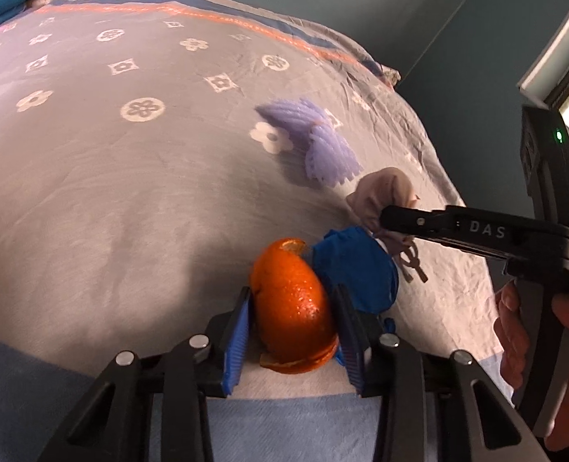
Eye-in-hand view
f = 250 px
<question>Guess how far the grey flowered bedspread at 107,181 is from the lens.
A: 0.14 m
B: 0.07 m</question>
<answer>A: 0.14 m</answer>
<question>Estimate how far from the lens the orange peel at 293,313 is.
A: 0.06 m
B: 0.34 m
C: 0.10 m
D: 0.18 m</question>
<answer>C: 0.10 m</answer>
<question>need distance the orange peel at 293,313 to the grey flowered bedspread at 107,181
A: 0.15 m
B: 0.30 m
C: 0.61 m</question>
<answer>A: 0.15 m</answer>
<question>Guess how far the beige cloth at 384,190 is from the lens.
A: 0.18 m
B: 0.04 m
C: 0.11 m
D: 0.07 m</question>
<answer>A: 0.18 m</answer>
